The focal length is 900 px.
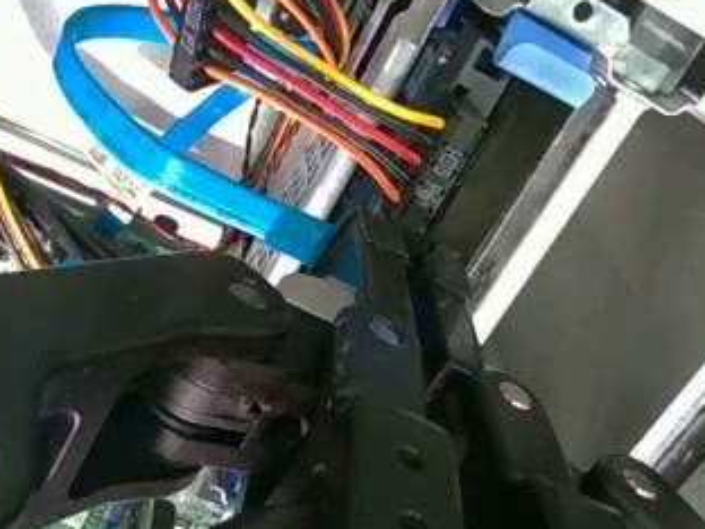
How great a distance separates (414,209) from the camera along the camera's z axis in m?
0.164

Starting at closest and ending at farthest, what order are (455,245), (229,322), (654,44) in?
1. (229,322)
2. (654,44)
3. (455,245)

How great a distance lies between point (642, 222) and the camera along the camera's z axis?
253 mm

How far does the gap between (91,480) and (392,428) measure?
0.126ft

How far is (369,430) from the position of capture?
9.4 cm

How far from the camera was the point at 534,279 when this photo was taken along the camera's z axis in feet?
1.014

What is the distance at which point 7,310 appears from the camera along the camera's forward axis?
0.089m

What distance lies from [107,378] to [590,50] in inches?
4.02

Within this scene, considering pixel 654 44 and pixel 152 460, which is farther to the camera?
pixel 654 44

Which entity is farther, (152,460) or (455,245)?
(455,245)

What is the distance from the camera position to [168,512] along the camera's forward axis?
334 mm

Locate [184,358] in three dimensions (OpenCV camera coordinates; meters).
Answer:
(-0.020, 0.011, 0.105)

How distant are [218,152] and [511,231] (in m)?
0.168

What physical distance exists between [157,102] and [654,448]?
0.207m

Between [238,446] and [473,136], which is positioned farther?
[473,136]

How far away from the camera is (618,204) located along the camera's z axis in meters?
0.274

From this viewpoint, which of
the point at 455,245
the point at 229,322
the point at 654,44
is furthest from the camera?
the point at 455,245

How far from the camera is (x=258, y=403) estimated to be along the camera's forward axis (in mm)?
115

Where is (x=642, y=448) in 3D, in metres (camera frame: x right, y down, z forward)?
(0.058, 0.037, 0.178)

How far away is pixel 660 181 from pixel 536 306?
2.50 inches

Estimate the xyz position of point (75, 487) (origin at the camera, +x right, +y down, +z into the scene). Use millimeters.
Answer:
(-33, 27, 105)

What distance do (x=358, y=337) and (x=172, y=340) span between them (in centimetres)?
3.0

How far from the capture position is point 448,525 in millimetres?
84
